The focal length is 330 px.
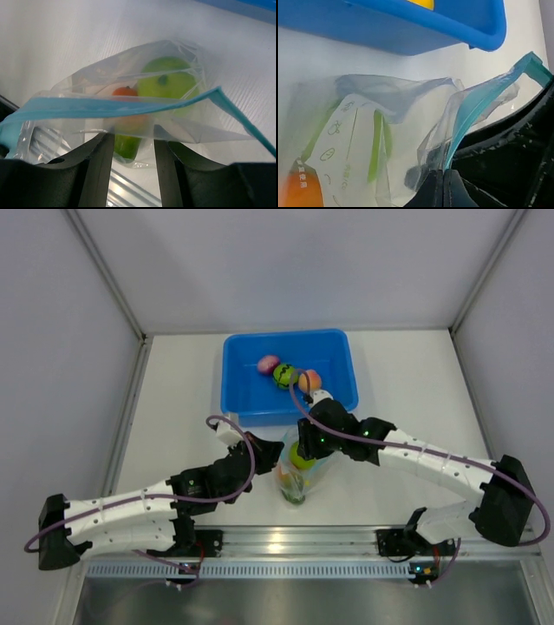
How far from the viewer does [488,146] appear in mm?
185

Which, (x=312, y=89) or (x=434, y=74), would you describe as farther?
(x=434, y=74)

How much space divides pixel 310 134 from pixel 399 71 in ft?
0.477

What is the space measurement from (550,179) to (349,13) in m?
0.213

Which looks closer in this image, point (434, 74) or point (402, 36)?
point (402, 36)

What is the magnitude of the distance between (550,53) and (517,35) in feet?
0.537

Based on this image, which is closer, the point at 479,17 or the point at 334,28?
the point at 334,28

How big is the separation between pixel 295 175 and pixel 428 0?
0.224m

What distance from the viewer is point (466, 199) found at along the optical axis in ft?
0.350

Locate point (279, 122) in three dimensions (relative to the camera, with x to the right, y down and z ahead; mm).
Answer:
(-123, 18, 309)

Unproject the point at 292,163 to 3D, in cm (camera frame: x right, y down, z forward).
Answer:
(-11.2, 5.5, 30.7)

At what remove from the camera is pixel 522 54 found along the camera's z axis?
0.671m

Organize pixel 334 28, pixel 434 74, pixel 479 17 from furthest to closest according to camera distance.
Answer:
pixel 434 74 > pixel 479 17 > pixel 334 28

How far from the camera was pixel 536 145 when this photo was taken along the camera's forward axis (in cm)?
17.1

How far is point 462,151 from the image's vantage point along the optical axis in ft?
0.641

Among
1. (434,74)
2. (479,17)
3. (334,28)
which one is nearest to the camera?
(334,28)

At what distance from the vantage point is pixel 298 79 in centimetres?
33.3

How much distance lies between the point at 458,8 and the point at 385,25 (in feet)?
0.421

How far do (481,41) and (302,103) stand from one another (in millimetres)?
188

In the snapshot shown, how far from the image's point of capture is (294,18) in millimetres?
309

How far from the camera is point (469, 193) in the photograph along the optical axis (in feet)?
0.617

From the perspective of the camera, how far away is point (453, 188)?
0.117 m

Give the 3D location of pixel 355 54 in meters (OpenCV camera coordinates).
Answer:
(-0.067, -0.054, 0.387)
